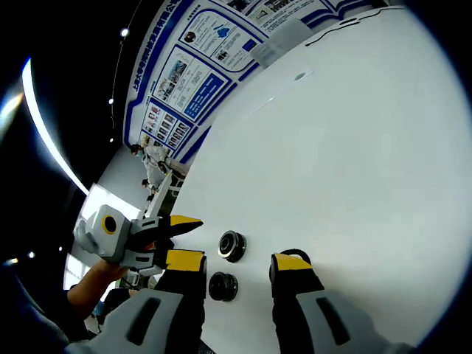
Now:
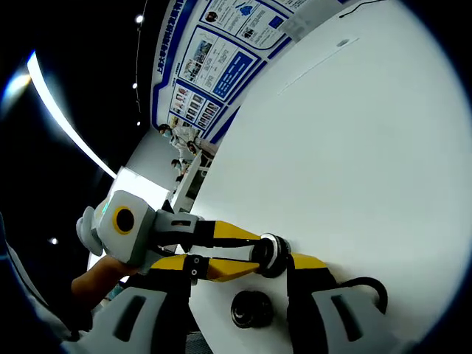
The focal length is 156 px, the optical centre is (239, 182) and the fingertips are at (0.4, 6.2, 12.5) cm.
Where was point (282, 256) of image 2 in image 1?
[239, 246]
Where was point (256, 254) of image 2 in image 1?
[222, 245]
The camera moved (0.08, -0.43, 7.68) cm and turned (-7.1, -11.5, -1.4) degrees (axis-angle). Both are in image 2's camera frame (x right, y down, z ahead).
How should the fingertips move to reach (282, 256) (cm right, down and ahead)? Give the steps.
Match in image 1: (239, 246)
Lens distortion: too large to triangulate
Depth by eye ≈ 12.2 cm
Right of the camera ≈ 3.8 cm
Down from the camera ≈ 6.5 cm
From the fingertips = (right, down, depth) − fingertips = (3.8, 6.5, 12.2) − (0.4, 6.2, 12.5) = (3.4, 0.3, -0.3) cm
Would the fingertips close on that exact spot? maybe
